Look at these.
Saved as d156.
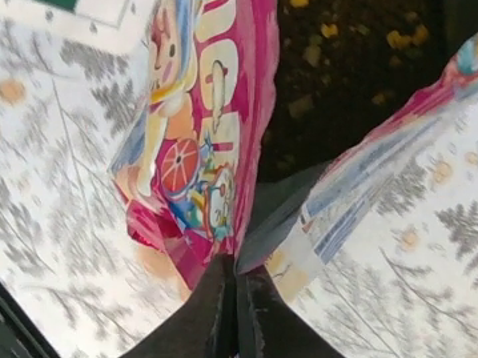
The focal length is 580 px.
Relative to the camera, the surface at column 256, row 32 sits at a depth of 0.156 metres.
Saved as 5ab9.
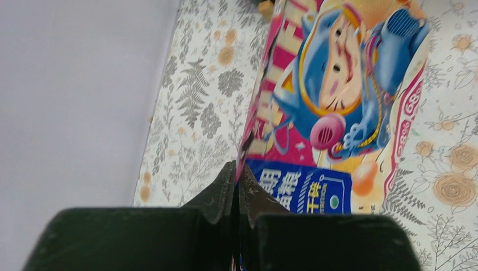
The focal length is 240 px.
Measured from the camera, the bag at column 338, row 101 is 0.187 metres away.
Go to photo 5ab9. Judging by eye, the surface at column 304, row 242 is 0.031 metres from the camera.
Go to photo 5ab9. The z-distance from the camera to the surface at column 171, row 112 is 0.579 metres.
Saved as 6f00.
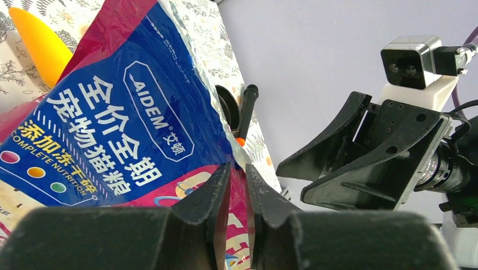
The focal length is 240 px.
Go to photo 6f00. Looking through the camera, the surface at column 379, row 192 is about 0.202 metres away.
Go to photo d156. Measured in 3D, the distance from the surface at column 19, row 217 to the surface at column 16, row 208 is 0.008 metres.
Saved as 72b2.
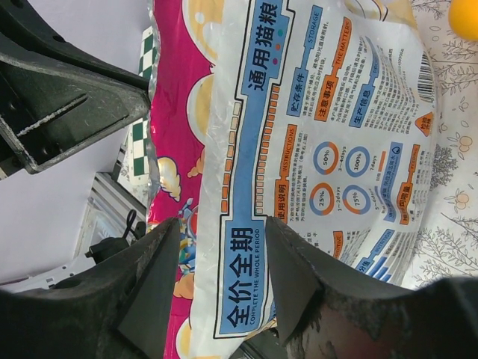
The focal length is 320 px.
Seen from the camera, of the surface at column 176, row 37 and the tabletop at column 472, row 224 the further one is the tabletop at column 472, row 224.
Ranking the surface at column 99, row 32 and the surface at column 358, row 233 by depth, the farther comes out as the surface at column 99, row 32.
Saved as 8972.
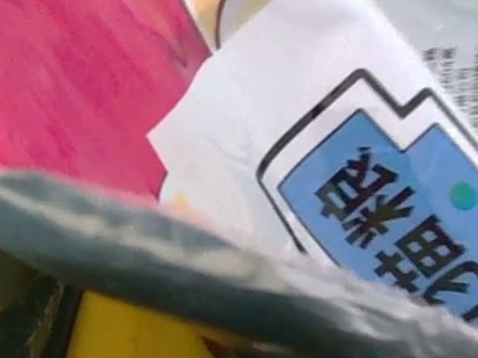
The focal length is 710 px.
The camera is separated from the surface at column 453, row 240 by 0.078 metres.
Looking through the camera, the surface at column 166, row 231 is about 0.066 metres away.
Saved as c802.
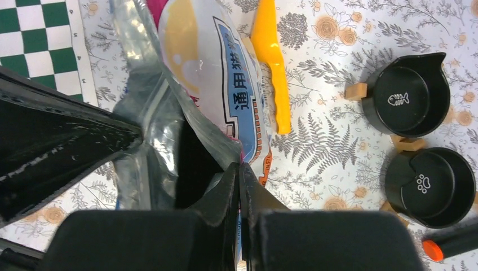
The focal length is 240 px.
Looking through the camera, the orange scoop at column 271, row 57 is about 0.373 metres away.
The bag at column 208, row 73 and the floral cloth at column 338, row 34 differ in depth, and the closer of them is the bag.
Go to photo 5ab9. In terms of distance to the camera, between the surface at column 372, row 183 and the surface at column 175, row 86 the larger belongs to the surface at column 175, row 86.
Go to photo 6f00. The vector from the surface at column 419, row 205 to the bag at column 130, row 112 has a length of 0.841 metres.
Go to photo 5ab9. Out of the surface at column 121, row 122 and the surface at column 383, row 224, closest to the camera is the surface at column 383, row 224.
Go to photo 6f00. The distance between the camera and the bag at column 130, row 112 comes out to 0.174 metres.
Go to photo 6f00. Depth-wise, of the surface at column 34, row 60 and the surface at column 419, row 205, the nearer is the surface at column 34, row 60.
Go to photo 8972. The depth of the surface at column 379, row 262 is 0.077 metres.
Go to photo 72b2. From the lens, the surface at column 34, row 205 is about 0.702 metres away.
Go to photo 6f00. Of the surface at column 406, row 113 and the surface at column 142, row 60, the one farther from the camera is the surface at column 406, row 113.
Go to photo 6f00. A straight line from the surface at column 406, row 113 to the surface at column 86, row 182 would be 0.280 metres long.
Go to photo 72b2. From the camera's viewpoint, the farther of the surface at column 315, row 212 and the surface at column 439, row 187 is the surface at column 439, row 187.
